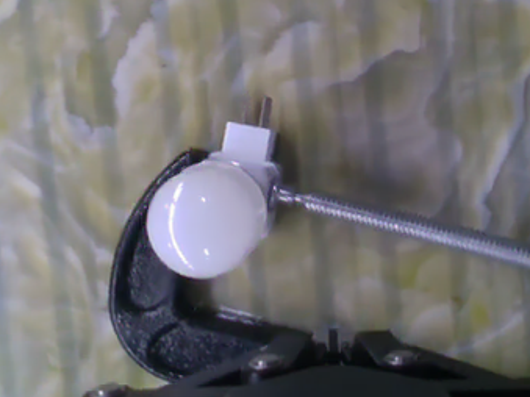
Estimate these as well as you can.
### Give your best guess for how wide the small white rounded light bulb is. A rough figure will do.
My estimate is 5cm.

